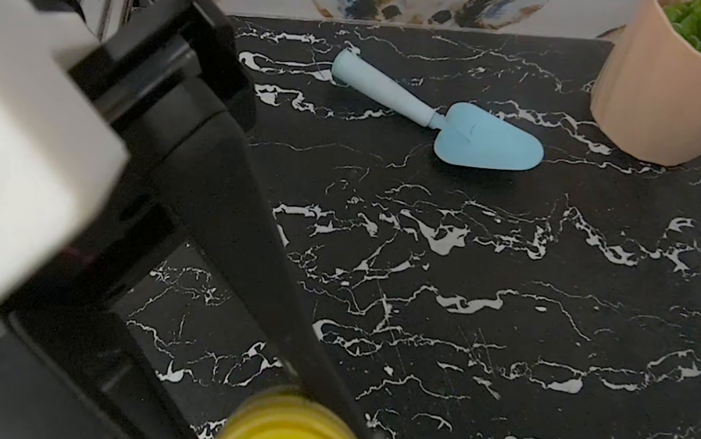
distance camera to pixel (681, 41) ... 41.7 centimetres.
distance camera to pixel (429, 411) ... 38.0 centimetres.
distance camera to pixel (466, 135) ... 48.0 centimetres.
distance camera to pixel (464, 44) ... 55.0 centimetres.
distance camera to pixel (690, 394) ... 42.5 centimetres.
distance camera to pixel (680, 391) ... 42.4 centimetres.
